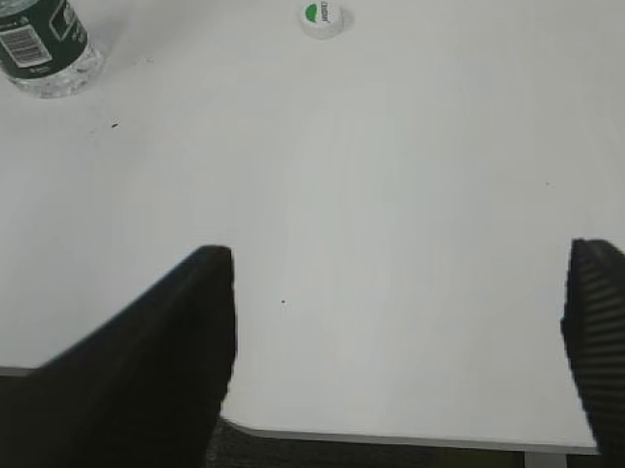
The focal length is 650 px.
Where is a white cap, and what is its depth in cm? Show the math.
Location: (320, 16)
Edge pixels: (300, 19), (342, 19)
Span in pixels = 342 - 300 = 42 px
Physical span ≈ 3.1 cm
Depth = focal length × physical span / span in pixels = 650 × 3.1 / 42 = 48.0 cm
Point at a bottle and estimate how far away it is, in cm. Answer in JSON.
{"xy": [35, 36], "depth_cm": 40.5}
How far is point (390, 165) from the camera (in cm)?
41.5
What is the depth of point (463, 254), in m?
0.379
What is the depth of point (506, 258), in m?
0.379
